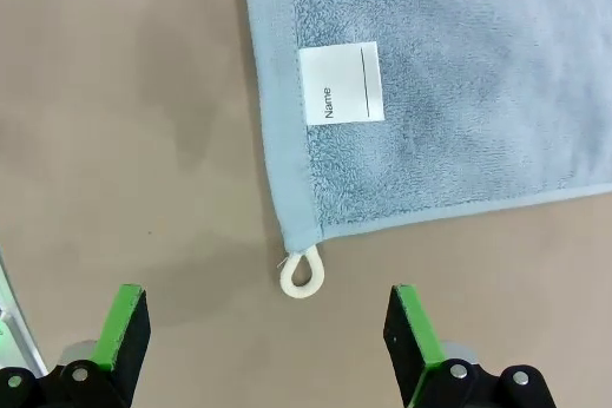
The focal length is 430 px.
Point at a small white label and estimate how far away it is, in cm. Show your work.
Pixel: (341, 80)
Opposite edges: (337, 44), (345, 122)
Apparent size = √((345 − 337)² + (122 − 44)²) = 78 px
Real size ≈ 3.3 cm
Distance from the camera = focal length × real size / apparent size = 430 × 3.3 / 78 = 18.2 cm
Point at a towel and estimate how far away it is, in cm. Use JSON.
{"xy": [482, 4], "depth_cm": 15.9}
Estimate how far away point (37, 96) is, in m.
0.17
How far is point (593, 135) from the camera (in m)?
0.18
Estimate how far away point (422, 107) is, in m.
0.18
